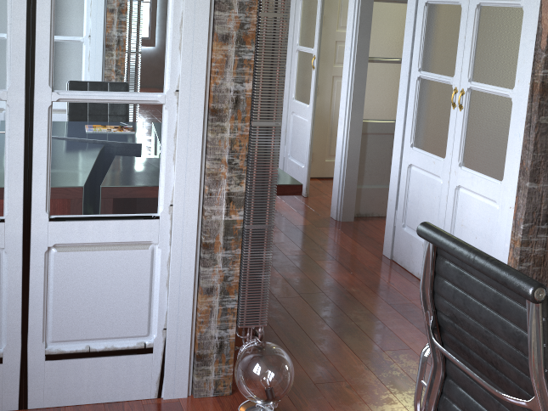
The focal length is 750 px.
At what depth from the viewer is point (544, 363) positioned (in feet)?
5.15

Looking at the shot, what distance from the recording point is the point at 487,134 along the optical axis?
385cm

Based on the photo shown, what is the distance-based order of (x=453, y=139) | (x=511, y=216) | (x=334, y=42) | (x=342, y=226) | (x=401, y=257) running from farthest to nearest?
(x=334, y=42) → (x=342, y=226) → (x=401, y=257) → (x=453, y=139) → (x=511, y=216)

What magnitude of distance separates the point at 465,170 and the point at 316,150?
2.74 m

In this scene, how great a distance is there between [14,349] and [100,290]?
365mm

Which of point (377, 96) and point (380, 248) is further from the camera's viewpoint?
point (377, 96)

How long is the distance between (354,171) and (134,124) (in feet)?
9.79

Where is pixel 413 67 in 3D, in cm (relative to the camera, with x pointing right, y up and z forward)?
(82, 82, 446)

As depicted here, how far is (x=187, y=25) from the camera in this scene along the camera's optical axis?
2.60 m

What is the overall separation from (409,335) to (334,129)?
10.6ft

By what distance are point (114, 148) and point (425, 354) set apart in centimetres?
127

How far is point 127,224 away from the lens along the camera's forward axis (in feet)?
8.99

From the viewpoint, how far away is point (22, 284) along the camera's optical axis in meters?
2.67

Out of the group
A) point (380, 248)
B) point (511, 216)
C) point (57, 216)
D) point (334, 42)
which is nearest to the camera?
point (57, 216)

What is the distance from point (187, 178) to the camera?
2755 millimetres

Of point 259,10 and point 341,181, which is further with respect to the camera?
point 341,181

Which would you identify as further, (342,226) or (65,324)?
(342,226)

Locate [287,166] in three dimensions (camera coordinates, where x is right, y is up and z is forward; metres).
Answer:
(0.11, 0.33, 6.44)

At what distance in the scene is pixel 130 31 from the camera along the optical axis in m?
2.56

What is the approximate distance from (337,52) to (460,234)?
9.33ft

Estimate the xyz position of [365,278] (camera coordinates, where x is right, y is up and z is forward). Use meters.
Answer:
(0.52, -0.41, 4.43)

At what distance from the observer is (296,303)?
3.99 m

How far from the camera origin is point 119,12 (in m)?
2.53
